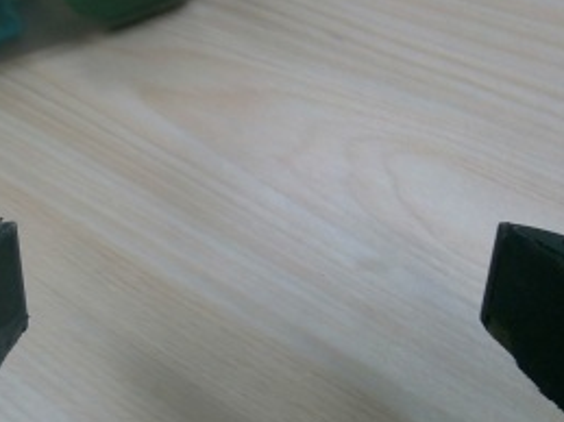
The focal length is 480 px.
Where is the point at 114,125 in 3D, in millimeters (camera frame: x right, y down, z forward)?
(-59, -30, 158)

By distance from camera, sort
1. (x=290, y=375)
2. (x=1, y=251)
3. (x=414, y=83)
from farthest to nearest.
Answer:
(x=414, y=83)
(x=290, y=375)
(x=1, y=251)

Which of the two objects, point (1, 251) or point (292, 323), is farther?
point (292, 323)

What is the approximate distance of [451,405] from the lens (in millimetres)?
127

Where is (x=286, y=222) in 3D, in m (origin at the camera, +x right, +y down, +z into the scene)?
(0.001, 0.004, 0.146)

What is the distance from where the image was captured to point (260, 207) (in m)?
0.15

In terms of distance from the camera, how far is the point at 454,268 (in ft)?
0.47

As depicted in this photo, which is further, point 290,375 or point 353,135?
point 353,135

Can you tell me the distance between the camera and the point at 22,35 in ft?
0.54

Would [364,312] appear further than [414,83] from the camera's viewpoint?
No

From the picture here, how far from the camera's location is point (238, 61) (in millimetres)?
174

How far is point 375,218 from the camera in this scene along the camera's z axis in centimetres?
14.9

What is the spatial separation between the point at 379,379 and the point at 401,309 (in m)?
0.02

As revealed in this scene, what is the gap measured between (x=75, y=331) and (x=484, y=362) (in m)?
0.11

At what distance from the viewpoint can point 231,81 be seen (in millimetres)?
169

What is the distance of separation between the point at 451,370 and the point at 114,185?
111mm

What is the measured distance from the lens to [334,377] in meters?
0.13

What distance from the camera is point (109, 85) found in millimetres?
166

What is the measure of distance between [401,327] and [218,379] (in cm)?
5.1

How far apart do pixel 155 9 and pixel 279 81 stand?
0.06 m

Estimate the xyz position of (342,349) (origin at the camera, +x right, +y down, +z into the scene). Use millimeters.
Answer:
(16, 37, 131)

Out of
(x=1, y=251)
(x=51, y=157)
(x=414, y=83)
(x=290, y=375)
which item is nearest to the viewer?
(x=1, y=251)
